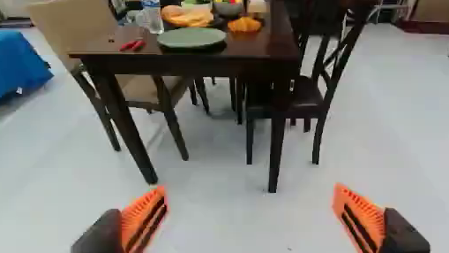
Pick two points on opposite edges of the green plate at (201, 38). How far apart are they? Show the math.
Real size ≈ 23.3 cm
Opposite edges: (158, 38), (225, 38)
Size in the image = 225 − 158 = 67 px
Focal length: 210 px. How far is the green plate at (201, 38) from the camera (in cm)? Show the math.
Distance from the camera = focal length × real size / size in the image = 210 × 23.3 / 67 = 73.0 cm
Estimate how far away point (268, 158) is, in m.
1.285
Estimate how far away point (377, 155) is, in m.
1.301
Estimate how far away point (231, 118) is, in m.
1.605
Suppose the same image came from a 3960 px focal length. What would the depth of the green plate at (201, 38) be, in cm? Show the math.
Distance from the camera = focal length × real size / size in the image = 3960 × 23.3 / 67 = 1377.1 cm
